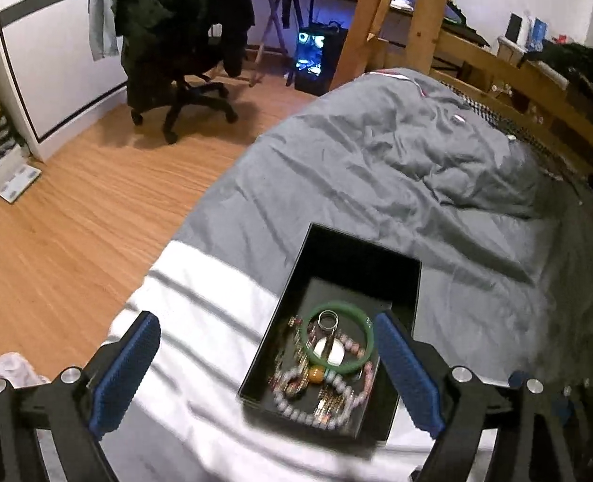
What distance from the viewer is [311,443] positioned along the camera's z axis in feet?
0.673

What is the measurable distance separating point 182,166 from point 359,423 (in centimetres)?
123.6

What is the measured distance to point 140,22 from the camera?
2.467 ft

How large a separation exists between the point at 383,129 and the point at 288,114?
1266 millimetres

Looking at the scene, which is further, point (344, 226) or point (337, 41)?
point (337, 41)

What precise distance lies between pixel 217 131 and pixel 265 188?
1.192 metres

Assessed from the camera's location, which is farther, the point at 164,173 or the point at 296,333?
the point at 164,173

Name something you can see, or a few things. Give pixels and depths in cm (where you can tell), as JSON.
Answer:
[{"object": "grey duvet", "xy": [390, 160], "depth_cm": 42.5}, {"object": "green bangle", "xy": [369, 343]}, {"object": "black open box", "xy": [359, 250], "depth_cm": 28.6}, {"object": "white striped band", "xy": [196, 293]}, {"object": "black coat", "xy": [177, 37], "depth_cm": 86.7}, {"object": "white bead bracelet", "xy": [295, 412]}]

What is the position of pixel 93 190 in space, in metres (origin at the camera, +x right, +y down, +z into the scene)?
(-0.910, -0.229, 1.072)

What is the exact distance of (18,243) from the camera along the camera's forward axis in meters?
0.842

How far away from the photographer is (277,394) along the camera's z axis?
234 mm

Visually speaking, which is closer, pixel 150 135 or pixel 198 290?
pixel 198 290

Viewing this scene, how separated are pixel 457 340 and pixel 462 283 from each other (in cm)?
7.8

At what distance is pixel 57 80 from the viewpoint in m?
1.040

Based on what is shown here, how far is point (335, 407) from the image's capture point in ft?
0.773

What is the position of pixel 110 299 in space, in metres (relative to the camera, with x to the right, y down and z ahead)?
(-0.600, 0.193, 0.799)

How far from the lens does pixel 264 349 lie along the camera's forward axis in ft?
0.698

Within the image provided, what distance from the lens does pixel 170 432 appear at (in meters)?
0.197
